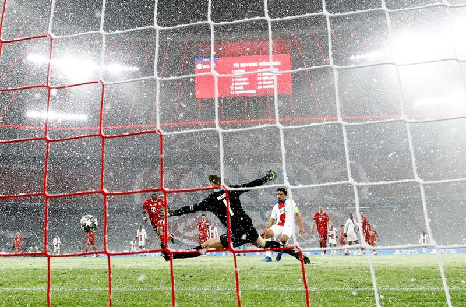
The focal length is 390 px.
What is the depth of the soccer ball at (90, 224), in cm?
640.6
